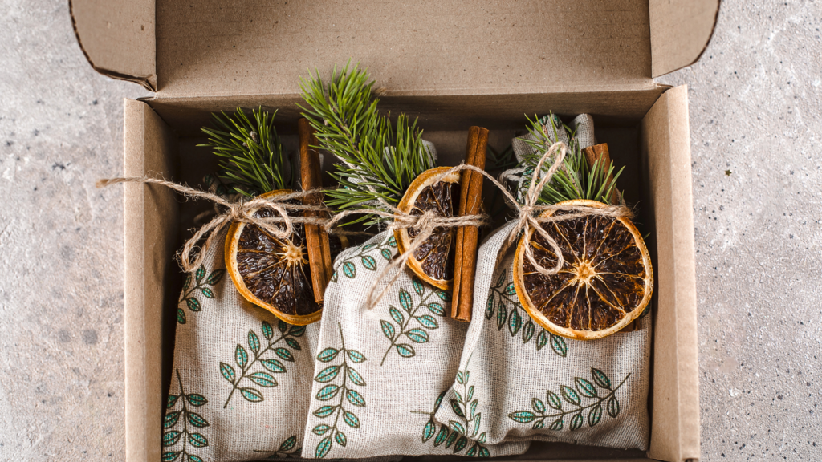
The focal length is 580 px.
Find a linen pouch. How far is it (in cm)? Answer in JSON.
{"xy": [385, 366], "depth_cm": 25.0}
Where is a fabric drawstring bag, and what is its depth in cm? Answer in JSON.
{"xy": [546, 361], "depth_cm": 24.9}
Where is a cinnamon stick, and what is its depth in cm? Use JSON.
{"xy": [468, 232], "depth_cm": 24.9}
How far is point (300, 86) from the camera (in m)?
0.23
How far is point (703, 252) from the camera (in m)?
0.30
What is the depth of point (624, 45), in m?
0.24
